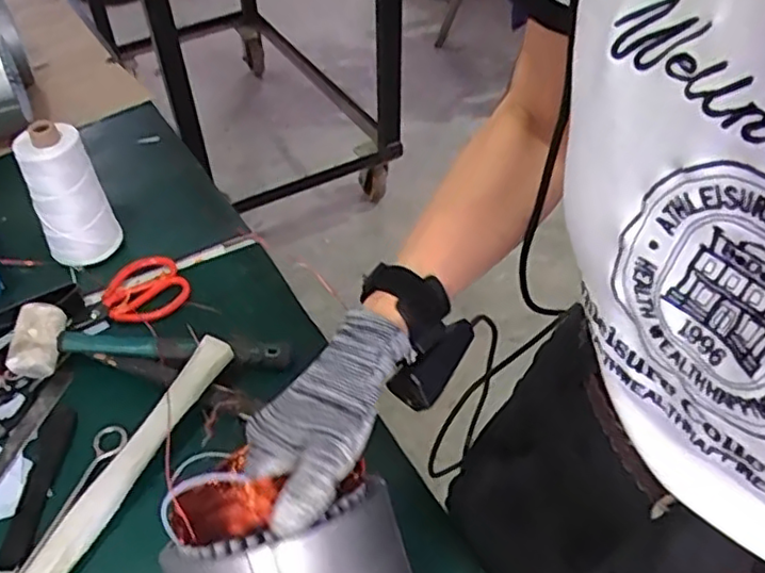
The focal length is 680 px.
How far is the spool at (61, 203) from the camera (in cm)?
81.2
